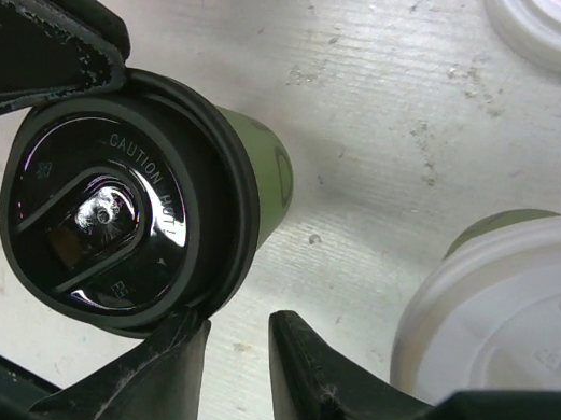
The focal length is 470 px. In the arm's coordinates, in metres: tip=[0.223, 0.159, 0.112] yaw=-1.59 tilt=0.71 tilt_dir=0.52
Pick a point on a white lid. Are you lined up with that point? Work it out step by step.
White lid: pixel (560, 307)
Going straight down, the gripper lands at: (319, 241)
Gap right in the image ≈ 0.085 m
Gap up in the image ≈ 0.021 m (measured in the arm's xy plane; from this camera angle, the point appears below the landing spot)
Image right, in the arm's axes = (cos(yaw), sin(yaw)) = (cos(-1.59), sin(-1.59)) = (-0.019, -1.000)
Image up, in the arm's axes = (-sin(yaw), cos(yaw)) = (1.000, -0.019)
Move = gap right × image right + gap up × image up = 0.085 × (-0.019, -1.000) + 0.021 × (1.000, -0.019) = (0.019, -0.085) m
Target = tip + move = (0.223, 0.159) + (0.019, -0.085) = (0.242, 0.074) m
Distance to move = √(0.019² + (-0.085)²) = 0.087 m
Lined up (within 0.02 m)? 0.087 ≥ 0.02, so no
